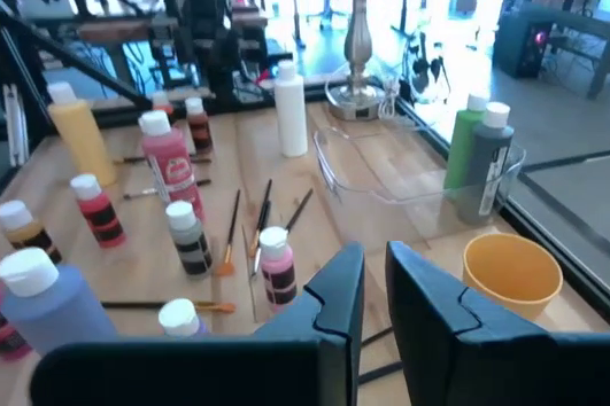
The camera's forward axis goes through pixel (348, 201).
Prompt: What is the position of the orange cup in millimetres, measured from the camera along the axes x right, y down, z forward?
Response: 160, 72, 358

